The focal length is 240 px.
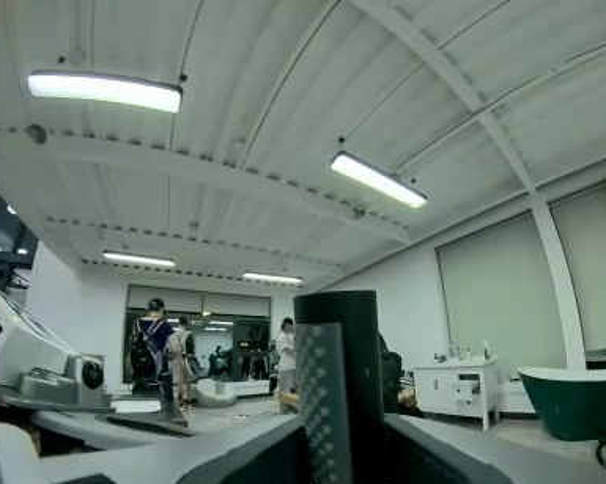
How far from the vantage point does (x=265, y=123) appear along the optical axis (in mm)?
2107

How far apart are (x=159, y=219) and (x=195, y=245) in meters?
0.81

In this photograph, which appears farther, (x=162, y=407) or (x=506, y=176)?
(x=506, y=176)

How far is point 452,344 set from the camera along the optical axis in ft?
8.32

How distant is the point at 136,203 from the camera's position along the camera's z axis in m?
3.07

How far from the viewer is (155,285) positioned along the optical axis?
5.04m

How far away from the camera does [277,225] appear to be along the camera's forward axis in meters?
3.68

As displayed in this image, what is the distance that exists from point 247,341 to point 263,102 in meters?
4.75

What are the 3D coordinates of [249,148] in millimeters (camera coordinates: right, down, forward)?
(-520, -900, 2327)

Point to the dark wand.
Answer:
[343, 418]

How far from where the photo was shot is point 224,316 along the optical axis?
5.18 m

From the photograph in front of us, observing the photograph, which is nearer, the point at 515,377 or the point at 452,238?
the point at 515,377

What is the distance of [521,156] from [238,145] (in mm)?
2956

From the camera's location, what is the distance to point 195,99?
187.2 centimetres

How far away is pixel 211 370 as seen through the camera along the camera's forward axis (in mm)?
4704

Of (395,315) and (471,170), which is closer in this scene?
(471,170)

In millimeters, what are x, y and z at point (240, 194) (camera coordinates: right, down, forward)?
(-765, -591, 2984)

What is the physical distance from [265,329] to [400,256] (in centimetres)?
346.5
